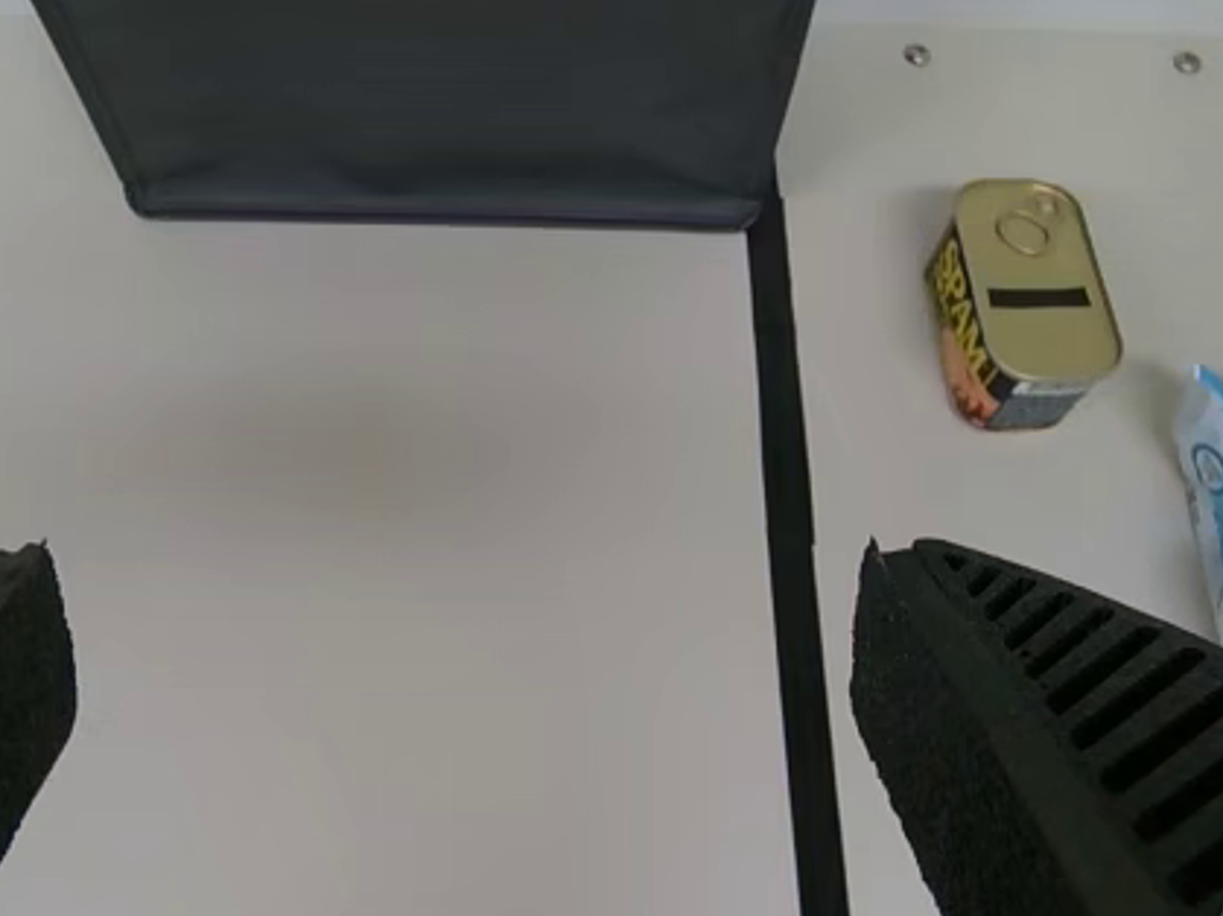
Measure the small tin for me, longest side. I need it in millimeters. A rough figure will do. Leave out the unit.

109

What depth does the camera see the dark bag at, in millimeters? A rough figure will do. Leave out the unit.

438

